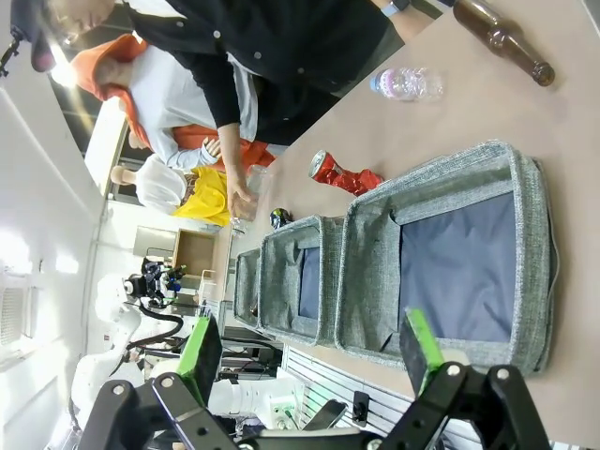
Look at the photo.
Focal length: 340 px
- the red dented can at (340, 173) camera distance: 21 inches
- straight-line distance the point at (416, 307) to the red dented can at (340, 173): 9 inches
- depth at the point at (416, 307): 17 inches
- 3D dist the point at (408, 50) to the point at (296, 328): 24 inches
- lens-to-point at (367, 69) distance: 28 inches
